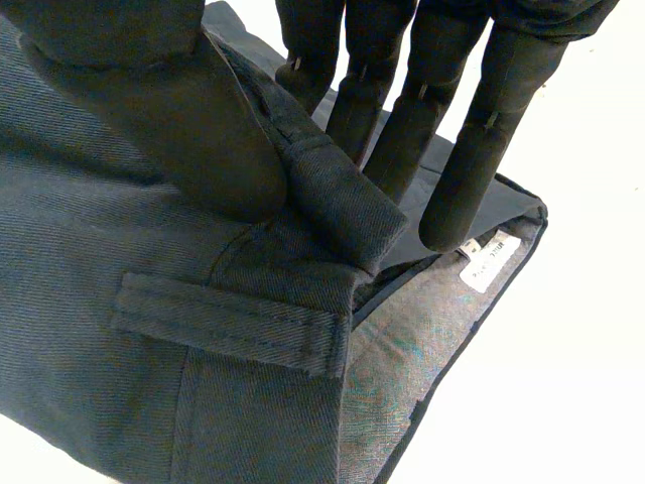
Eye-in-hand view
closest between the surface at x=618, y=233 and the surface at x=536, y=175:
The surface at x=618, y=233.
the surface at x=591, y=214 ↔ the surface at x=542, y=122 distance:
19.0 centimeters.
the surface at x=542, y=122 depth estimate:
59.6 centimeters.
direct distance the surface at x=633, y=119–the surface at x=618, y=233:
20.5 centimeters.
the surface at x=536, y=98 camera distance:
59.0 centimeters.
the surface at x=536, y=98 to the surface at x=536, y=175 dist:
13.6 centimeters.
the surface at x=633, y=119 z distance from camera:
53.5 centimeters.
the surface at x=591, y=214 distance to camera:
47.5 centimeters.
